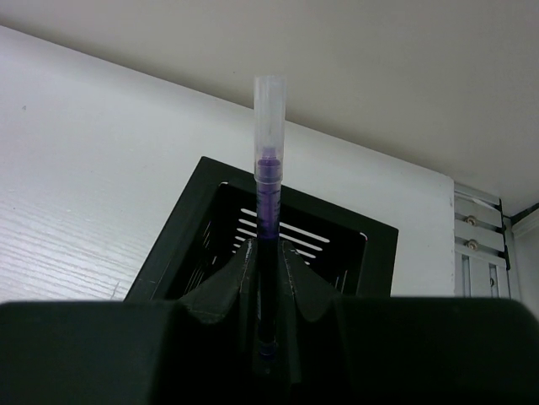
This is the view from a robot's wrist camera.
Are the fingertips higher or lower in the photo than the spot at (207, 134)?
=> The fingertips are lower in the photo.
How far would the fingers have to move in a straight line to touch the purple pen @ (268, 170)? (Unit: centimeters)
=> 3.6cm.
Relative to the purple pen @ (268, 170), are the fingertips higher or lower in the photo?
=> In the photo, the fingertips appear lower than the purple pen @ (268, 170).
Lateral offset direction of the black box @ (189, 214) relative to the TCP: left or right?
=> Left, as far as I can tell.
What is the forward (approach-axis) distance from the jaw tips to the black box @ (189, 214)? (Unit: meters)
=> Something like 0.013m.
